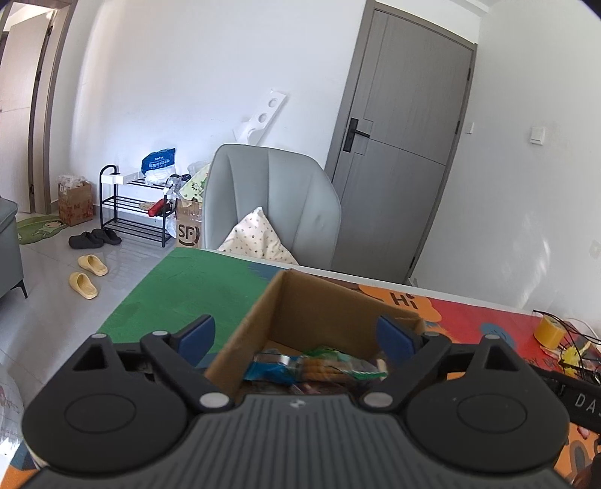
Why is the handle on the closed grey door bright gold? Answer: The handle on the closed grey door is actually black, not gold.
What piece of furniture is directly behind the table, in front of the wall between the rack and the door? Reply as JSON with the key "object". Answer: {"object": "grey padded chair"}
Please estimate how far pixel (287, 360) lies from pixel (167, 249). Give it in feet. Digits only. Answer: 5.9
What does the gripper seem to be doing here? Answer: Reaching for or handling a cardboard box of packaged items
